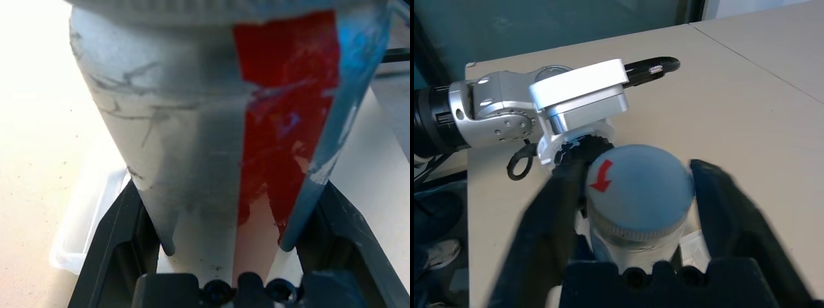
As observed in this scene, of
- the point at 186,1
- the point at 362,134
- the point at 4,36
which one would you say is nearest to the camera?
the point at 186,1

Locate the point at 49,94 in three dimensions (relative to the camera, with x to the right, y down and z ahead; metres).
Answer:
(-0.173, -0.065, 0.320)

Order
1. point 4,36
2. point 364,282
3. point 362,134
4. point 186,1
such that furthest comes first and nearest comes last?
1. point 4,36
2. point 362,134
3. point 364,282
4. point 186,1

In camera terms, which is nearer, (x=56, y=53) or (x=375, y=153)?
(x=375, y=153)

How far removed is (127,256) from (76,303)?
18mm

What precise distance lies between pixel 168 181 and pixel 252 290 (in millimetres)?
30

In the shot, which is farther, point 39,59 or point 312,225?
point 39,59

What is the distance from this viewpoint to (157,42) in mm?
47

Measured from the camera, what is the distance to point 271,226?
7.8cm

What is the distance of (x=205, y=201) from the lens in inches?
2.69

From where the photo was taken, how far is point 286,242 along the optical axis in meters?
0.088

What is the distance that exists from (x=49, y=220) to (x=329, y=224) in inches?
8.09

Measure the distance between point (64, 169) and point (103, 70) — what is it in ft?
0.733

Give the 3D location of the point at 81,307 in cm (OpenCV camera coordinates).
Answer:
(-2.8, 3.5, 6.4)

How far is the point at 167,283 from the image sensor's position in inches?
2.51

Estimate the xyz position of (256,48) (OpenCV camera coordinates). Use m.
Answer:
(0.008, -0.017, 0.047)

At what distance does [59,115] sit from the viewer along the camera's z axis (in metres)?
0.296

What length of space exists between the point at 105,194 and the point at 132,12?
7.82 inches

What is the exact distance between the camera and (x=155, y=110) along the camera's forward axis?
0.053m

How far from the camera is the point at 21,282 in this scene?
186 mm

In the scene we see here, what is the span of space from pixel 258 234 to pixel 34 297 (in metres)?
0.173

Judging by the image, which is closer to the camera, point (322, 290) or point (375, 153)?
point (322, 290)

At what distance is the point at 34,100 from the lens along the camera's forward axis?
31.2cm
